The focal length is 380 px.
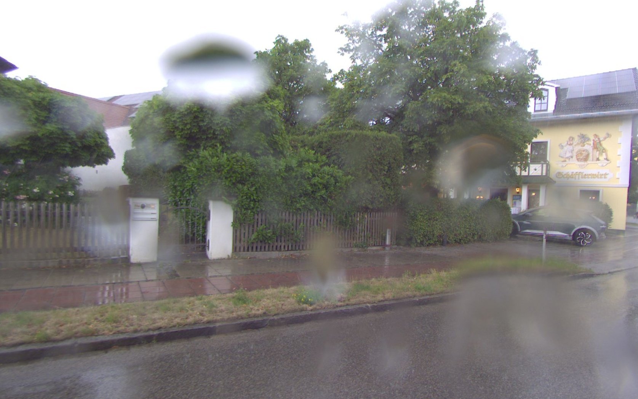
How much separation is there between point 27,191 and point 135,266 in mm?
4604

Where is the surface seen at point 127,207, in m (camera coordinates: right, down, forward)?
(-3.75, 0.16, 7.51)

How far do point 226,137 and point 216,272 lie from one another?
290 cm

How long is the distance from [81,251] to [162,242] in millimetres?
2164

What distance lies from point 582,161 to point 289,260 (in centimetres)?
2140

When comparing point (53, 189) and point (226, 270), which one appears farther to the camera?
point (53, 189)

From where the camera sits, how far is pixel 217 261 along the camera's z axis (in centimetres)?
840

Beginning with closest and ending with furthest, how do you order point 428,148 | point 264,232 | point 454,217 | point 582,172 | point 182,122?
point 182,122 → point 264,232 → point 454,217 → point 428,148 → point 582,172

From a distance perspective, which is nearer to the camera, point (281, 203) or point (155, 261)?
point (155, 261)

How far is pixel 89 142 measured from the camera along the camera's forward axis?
1120 cm

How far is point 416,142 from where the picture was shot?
11.6m

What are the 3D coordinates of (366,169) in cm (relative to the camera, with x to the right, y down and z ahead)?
(137, -81, 1064)

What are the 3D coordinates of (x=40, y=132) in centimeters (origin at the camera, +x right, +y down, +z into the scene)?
(-682, -157, 948)

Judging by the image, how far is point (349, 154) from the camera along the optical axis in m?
10.6

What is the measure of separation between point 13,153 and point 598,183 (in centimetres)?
2702

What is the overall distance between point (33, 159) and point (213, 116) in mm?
7409

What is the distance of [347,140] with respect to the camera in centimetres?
1067

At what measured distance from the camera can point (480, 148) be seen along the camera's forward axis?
1231 cm

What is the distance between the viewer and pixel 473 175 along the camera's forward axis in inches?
496

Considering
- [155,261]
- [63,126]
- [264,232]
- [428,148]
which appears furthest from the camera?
[428,148]

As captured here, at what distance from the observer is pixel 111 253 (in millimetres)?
7371

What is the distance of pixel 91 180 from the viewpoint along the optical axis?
2864cm

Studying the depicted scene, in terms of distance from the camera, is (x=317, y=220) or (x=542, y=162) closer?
(x=317, y=220)
